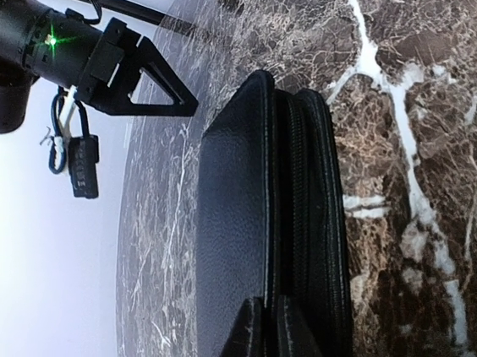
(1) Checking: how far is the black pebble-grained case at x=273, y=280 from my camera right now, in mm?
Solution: 92 mm
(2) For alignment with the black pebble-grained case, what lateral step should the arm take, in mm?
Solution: right by 1 mm
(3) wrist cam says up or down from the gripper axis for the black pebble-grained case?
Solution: up
